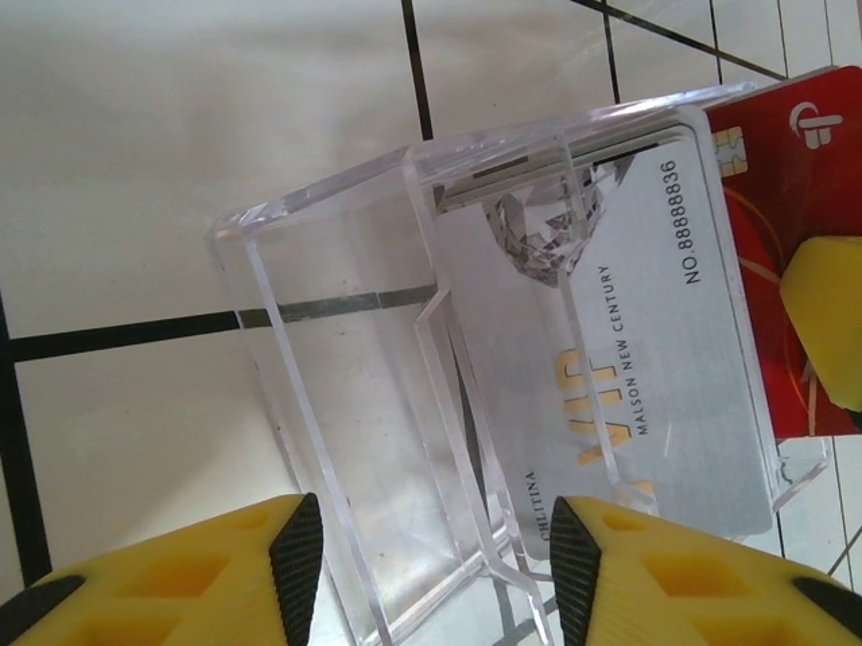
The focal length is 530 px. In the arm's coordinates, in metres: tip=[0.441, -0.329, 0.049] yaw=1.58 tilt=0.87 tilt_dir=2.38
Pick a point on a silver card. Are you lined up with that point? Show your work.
Silver card: pixel (633, 337)
Where the gripper would land if it went straight down: (334, 490)
Gap right in the picture ≈ 0.037 m
Gap up in the picture ≈ 0.034 m
Picture right, in the arm's axes = (cos(yaw), sin(yaw)) = (cos(1.58), sin(1.58)) = (-0.009, 1.000)
Picture up, in the arm's axes = (-sin(yaw), cos(yaw)) = (-1.000, -0.009)
Move = gap right × picture right + gap up × picture up = 0.037 × (-0.009, 1.000) + 0.034 × (-1.000, -0.009) = (-0.034, 0.037) m
New position = tip + move = (0.441, -0.329) + (-0.034, 0.037) = (0.407, -0.292) m
Length of the move = √((-0.034)² + 0.037²) = 0.050 m
Lined up (within 0.02 m)? 0.050 ≥ 0.02, so no
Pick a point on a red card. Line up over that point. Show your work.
Red card: pixel (788, 175)
Where the gripper would land if it went straight down: (334, 490)
Gap right in the picture ≈ 0.068 m
Gap up in the picture ≈ 0.068 m
Picture right, in the arm's axes = (cos(yaw), sin(yaw)) = (cos(1.58), sin(1.58)) = (-0.009, 1.000)
Picture up, in the arm's axes = (-sin(yaw), cos(yaw)) = (-1.000, -0.009)
Move = gap right × picture right + gap up × picture up = 0.068 × (-0.009, 1.000) + 0.068 × (-1.000, -0.009) = (-0.069, 0.067) m
New position = tip + move = (0.441, -0.329) + (-0.069, 0.067) = (0.372, -0.262) m
Length of the move = √((-0.069)² + 0.067²) = 0.096 m
Lined up already (within 0.02 m)? 0.096 ≥ 0.02, so no
